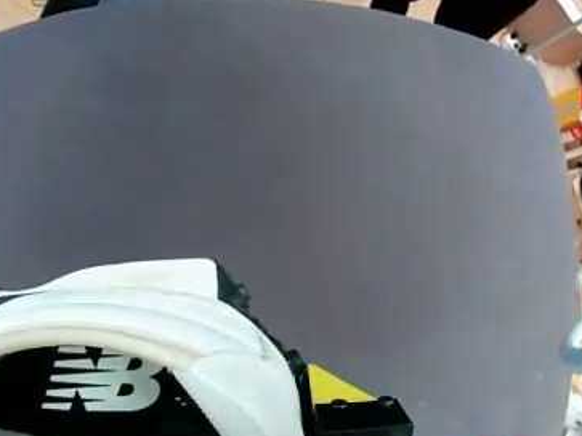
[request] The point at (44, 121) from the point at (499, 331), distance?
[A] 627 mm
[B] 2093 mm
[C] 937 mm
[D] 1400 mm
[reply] [A] 627 mm
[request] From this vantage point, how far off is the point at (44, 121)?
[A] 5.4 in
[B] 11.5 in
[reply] [B] 11.5 in
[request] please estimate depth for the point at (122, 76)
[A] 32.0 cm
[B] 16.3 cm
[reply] [A] 32.0 cm
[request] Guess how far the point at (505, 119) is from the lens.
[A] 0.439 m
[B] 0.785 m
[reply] [A] 0.439 m
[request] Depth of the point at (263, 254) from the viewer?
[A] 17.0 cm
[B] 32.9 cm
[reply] [B] 32.9 cm
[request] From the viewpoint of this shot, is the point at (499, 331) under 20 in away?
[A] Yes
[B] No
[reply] [A] Yes
